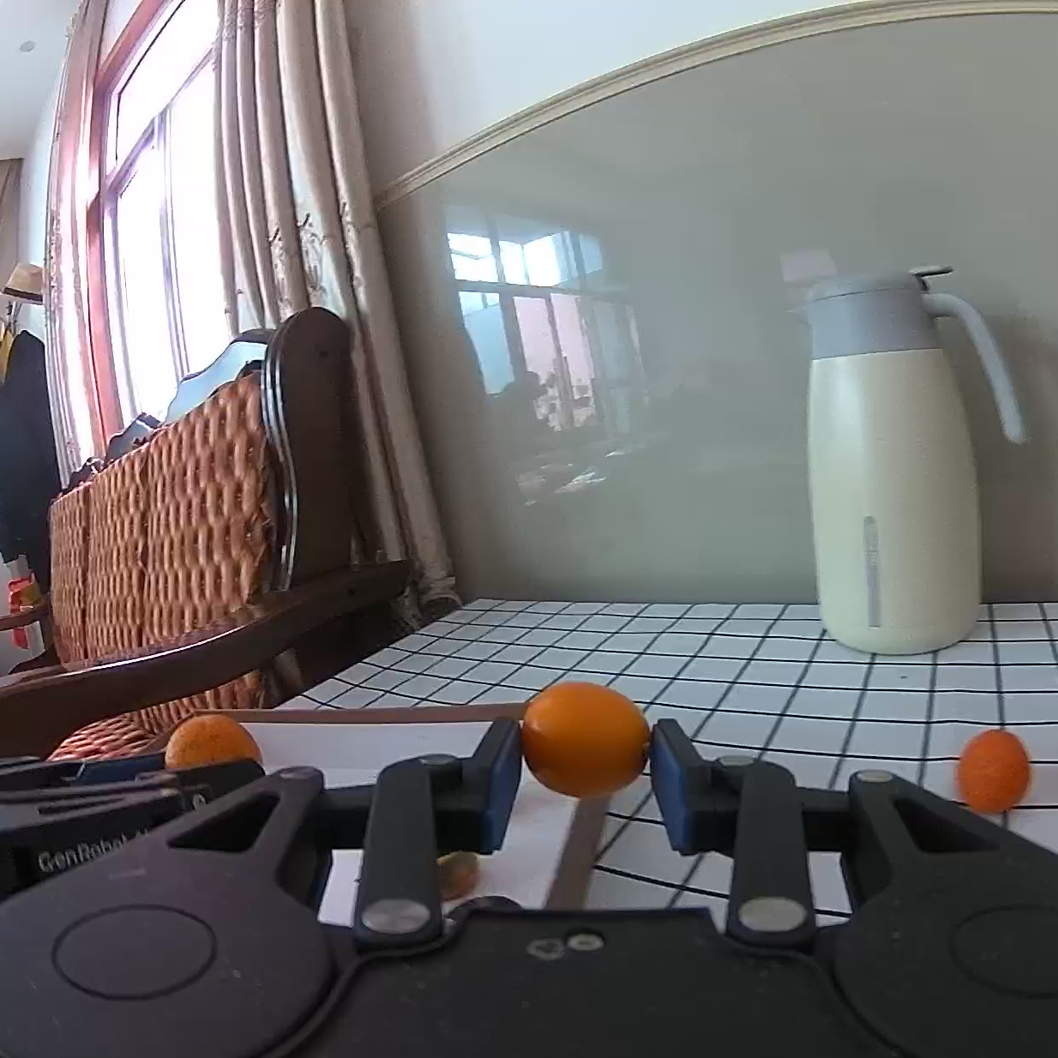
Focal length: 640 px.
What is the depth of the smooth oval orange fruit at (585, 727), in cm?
14.6
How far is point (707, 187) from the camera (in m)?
0.526
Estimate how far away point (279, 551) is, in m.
0.702
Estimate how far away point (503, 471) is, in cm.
75.3
